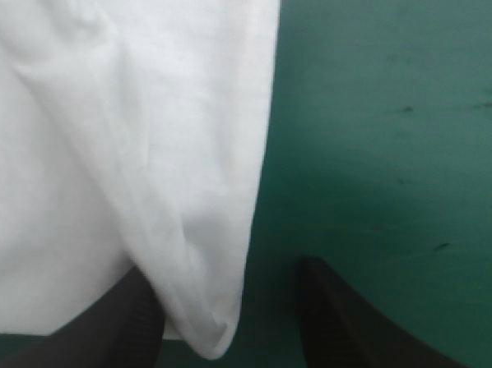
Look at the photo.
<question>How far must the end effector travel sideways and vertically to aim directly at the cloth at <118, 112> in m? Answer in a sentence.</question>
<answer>Aiming the tool tip at the cloth at <118, 112> without moving forward requires 0.026 metres to the left and 0.055 metres up.</answer>
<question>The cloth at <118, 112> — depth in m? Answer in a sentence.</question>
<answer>Measured from the camera, the cloth at <118, 112> is 0.092 metres away.</answer>
